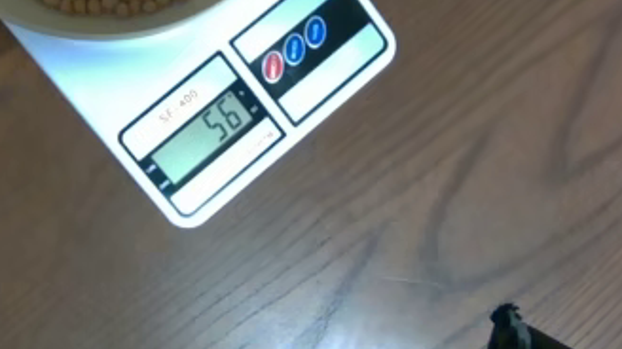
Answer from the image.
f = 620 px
### Tell me the distance from the viewpoint to the point at (12, 196). Don't use digits.
Twenty-nine centimetres.

### Now find how far the point at (416, 321) is from the point at (566, 220). Don't use digits.
Ten centimetres.

### The point at (50, 33) from the point at (586, 186), distance? Don't use digits.
Thirty centimetres.

### In this image, is the point at (416, 321) over 14 centimetres away from the camera?
Yes.

### Which of the two, the point at (586, 186) or the point at (124, 177), is further from the camera?
The point at (586, 186).

### Tell me how far into the scene the point at (410, 319) sits, measured from the camera. Don't use digits.
Thirty-five centimetres.

